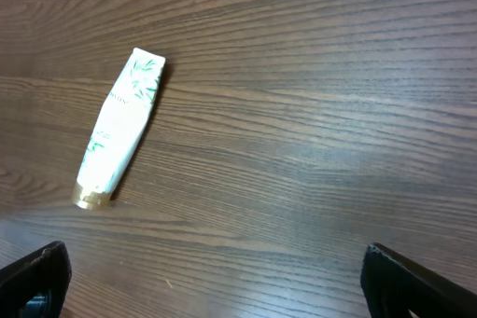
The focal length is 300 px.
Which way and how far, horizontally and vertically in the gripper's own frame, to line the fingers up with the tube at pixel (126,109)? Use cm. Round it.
Left: 11 cm, then down: 4 cm.

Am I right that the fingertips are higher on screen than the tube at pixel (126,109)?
No.

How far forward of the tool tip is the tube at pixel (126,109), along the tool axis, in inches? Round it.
11 in.

